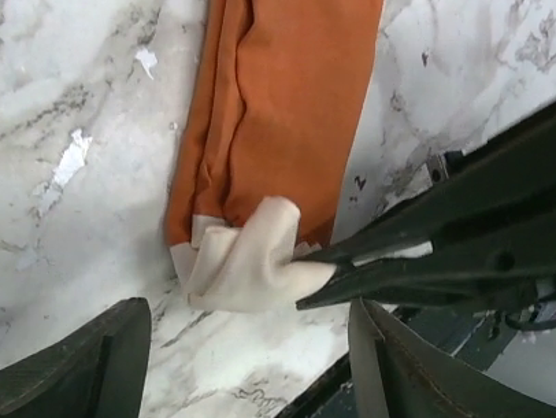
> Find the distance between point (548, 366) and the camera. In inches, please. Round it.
Approximately 24 inches.
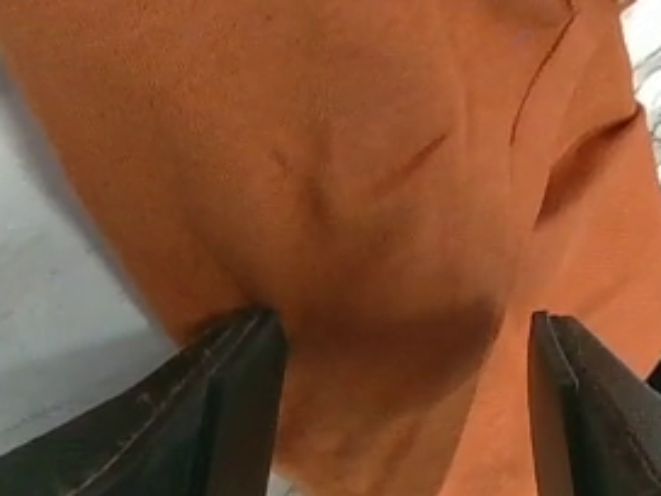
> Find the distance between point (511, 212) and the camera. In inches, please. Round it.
Approximately 6 inches.
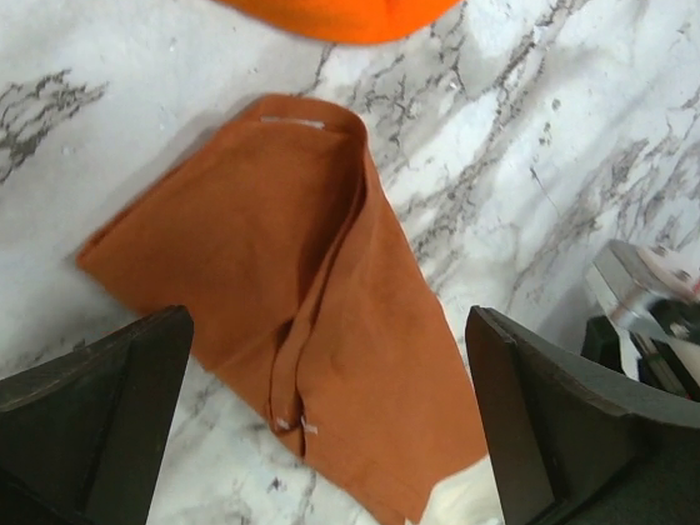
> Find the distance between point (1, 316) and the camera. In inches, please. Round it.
Approximately 5 inches.
